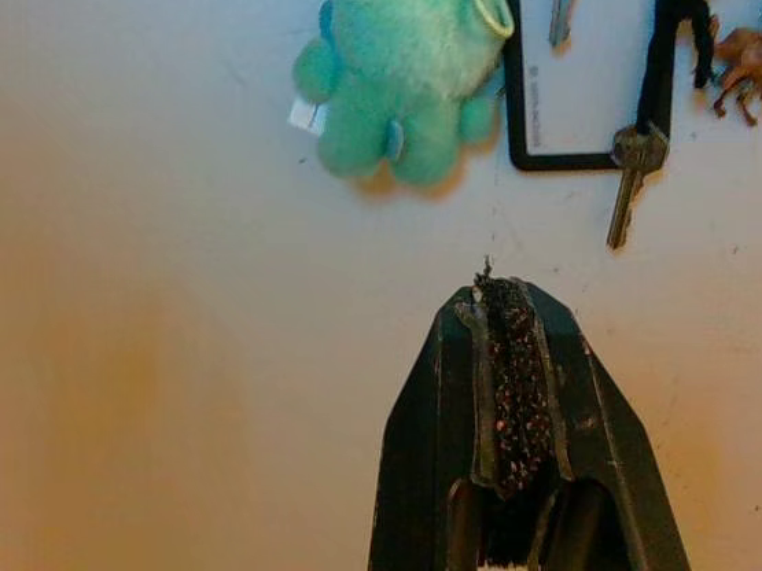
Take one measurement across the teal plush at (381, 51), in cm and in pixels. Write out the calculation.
Physical span ≈ 7.9 cm
Edges: (308, 43), (499, 64)
Span in the image = √((499 - 308)² + (64 - 43)²) = 192 px
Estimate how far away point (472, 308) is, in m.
0.09
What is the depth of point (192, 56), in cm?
27.8
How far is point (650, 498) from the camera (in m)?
0.07
